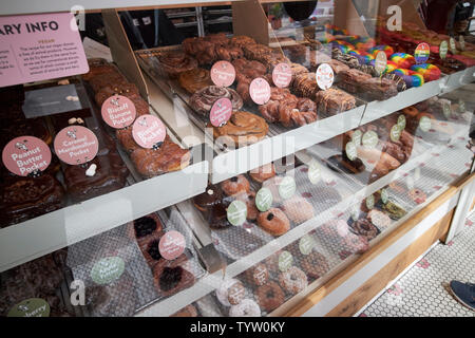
Estimate, in the real 3D scene, the distance from the donut at [273, 222] to the round price tag at [76, 145].
A) 911 mm
B) 511 mm
C) 287 mm
B

Tell me the distance between the chocolate glazed donut at [212, 96] and the glazed donut at [241, 130].
A) 63 mm
B) 225 mm
C) 33 mm
D) 119 mm
D

Out of the round price tag at [76, 145] and the glazed donut at [241, 130], which one is the farther away?
A) the glazed donut
B) the round price tag
A

What is the direct line distance between the spot at pixel [109, 167] and the spot at pixel [183, 217]?
A) 73 mm
B) 167 mm
C) 111 mm
D) 252 mm
D

What is the distance between the camera and the chocolate glazed donut at [212, 96]?
A) 869 mm
B) 1626 mm
A

Which one is closer up, the donut at [273, 222] or the spot at pixel [336, 3]?
A) the donut at [273, 222]
B) the spot at pixel [336, 3]
A

